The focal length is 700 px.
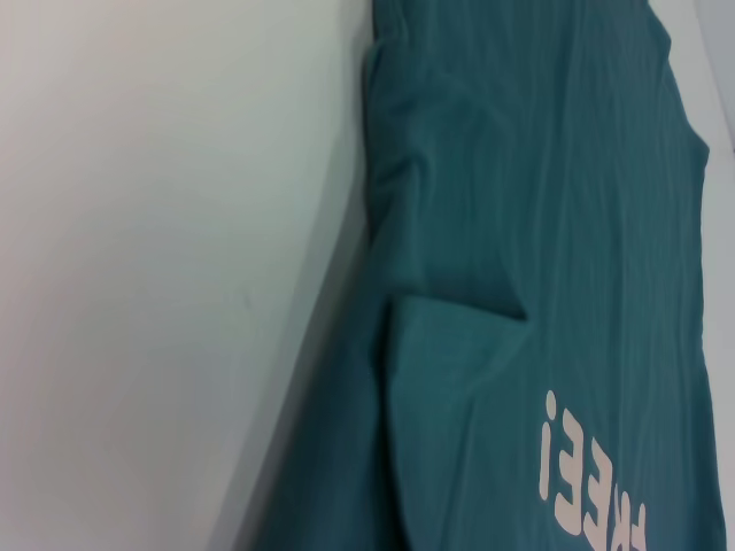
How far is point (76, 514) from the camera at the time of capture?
0.417 ft

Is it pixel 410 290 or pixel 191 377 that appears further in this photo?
pixel 410 290

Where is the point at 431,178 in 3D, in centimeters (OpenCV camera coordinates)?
(2.4, -3.4, 23.4)

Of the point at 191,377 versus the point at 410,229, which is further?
the point at 410,229

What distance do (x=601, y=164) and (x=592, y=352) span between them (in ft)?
0.439

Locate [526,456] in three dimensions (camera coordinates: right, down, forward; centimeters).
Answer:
(6.9, 7.3, 29.1)

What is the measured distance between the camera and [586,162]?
0.420m

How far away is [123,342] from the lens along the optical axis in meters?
0.139

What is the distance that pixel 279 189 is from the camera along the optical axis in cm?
18.4

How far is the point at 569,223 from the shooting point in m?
0.377

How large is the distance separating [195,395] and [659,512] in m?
0.401

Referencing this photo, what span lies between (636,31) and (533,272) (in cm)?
35.7

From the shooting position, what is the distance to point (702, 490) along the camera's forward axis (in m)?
0.545

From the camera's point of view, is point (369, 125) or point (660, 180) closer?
point (369, 125)

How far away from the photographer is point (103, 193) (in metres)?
0.139

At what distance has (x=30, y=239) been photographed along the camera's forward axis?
12.6 centimetres

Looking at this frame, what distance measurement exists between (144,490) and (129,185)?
0.202ft

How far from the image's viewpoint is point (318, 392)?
0.184m

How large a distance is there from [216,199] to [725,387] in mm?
733

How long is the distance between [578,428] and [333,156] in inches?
8.50

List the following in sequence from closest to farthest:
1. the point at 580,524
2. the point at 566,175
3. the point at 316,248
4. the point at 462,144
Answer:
the point at 316,248, the point at 462,144, the point at 580,524, the point at 566,175

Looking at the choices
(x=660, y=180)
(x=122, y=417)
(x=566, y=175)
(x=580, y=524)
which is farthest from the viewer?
(x=660, y=180)

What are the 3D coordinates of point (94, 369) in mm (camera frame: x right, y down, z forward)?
(-50, 17, 133)
